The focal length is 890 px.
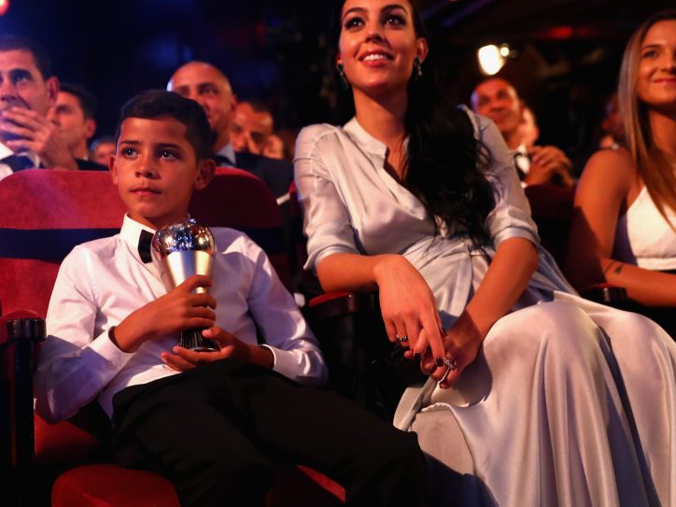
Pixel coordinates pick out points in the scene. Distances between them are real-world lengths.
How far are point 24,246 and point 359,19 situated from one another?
1044 millimetres

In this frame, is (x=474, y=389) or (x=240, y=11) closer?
(x=474, y=389)

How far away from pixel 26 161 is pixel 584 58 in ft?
26.5

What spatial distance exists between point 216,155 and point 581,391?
7.92ft

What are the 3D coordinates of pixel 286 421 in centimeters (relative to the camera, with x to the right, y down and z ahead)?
(-10, 32, 167)

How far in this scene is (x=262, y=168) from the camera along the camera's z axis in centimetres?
390

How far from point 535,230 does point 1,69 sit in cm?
209

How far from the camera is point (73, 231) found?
82.5 inches

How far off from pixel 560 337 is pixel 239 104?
3903mm

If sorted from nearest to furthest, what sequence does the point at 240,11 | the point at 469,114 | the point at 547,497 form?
the point at 547,497
the point at 469,114
the point at 240,11

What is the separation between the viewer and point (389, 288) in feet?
6.08

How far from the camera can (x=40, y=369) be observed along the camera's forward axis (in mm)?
1741

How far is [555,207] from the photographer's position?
268 cm

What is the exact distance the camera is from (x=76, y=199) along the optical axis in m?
2.13

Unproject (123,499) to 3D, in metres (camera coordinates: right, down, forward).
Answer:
(-0.37, 0.42, 1.51)

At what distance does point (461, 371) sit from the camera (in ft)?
6.11

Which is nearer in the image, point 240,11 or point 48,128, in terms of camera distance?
point 48,128

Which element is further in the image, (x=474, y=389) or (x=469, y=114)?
(x=469, y=114)

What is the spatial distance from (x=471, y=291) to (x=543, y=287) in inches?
7.5

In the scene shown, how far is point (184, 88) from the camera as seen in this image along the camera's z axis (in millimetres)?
3927

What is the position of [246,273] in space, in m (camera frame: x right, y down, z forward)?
(-0.21, 0.05, 2.05)

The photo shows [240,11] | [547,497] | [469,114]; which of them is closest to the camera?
[547,497]

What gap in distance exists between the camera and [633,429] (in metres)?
1.78
